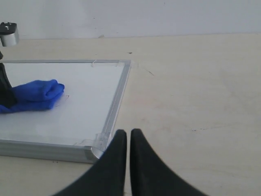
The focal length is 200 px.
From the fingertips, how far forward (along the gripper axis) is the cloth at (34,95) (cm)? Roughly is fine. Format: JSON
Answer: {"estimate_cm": 25}
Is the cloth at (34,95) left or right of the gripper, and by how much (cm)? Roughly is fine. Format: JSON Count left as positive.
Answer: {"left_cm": 17}
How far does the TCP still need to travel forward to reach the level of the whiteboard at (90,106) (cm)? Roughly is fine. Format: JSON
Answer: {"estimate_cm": 25}
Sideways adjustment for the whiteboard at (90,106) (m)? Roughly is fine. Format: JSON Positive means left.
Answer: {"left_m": 0.07}
